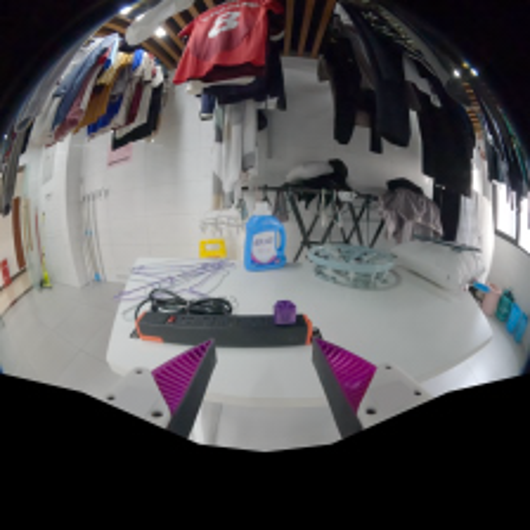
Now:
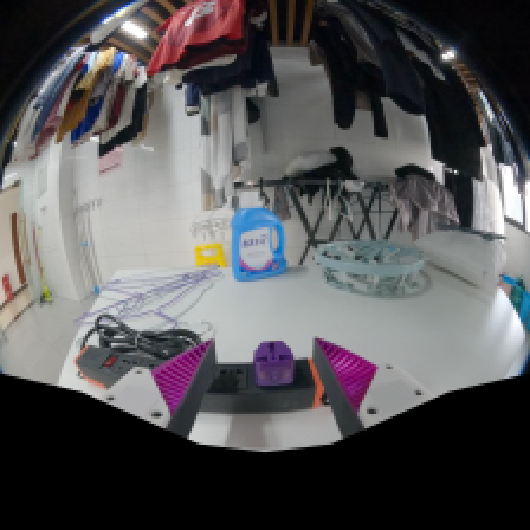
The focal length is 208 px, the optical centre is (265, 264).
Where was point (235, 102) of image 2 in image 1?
[247, 115]
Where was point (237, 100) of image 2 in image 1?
[249, 112]
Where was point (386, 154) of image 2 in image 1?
[381, 167]
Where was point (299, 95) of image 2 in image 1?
[304, 107]
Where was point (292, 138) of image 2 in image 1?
[294, 147]
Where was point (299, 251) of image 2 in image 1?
[294, 250]
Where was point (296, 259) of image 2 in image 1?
[292, 255]
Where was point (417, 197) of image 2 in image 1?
[403, 209]
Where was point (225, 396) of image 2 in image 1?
[258, 331]
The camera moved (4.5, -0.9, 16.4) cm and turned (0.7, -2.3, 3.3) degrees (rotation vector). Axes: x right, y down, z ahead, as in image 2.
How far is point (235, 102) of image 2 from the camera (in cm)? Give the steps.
Match in image 1: (247, 115)
Lens distortion: too large to triangulate
Depth ≈ 82.5 cm
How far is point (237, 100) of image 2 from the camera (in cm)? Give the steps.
Match in image 1: (249, 112)
Lens distortion: too large to triangulate
Depth ≈ 81.9 cm
